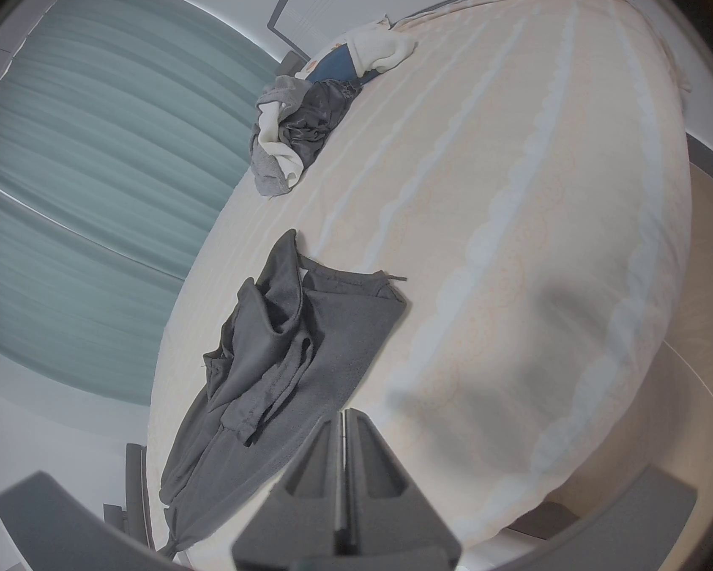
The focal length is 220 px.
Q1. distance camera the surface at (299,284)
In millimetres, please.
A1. 185mm

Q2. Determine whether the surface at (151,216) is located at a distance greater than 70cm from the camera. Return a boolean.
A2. true

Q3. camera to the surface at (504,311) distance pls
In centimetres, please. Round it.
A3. 9cm

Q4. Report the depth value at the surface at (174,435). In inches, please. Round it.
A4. 14in

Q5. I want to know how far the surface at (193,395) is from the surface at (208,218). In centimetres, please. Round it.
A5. 140cm

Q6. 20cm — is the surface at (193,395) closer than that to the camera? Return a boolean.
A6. false

